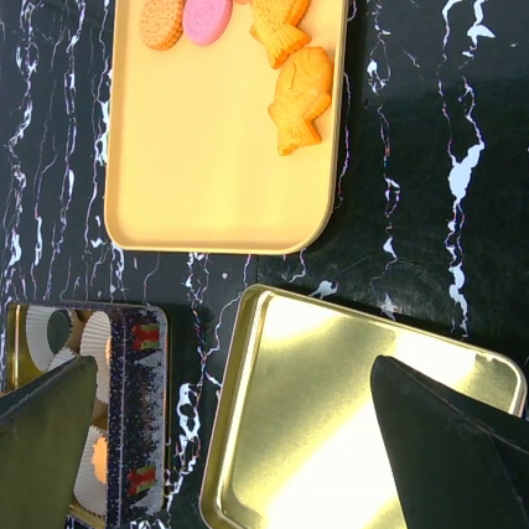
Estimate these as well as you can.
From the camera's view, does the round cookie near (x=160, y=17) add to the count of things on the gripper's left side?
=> Yes
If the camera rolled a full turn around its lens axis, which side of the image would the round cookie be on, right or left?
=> Left
